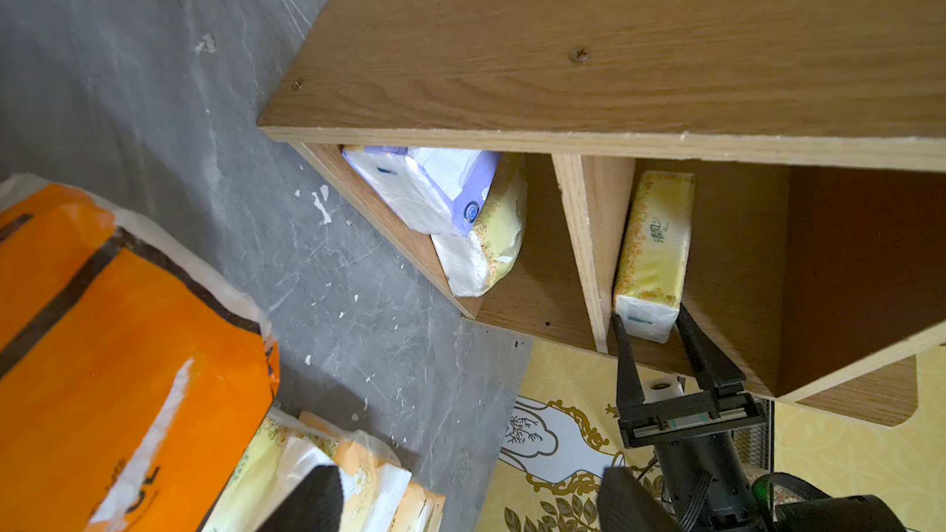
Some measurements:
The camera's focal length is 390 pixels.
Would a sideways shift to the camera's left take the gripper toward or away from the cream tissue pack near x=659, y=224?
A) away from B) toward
A)
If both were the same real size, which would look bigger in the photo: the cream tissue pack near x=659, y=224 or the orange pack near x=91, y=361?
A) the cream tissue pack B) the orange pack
B)
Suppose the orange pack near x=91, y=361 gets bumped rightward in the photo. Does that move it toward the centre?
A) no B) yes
B)
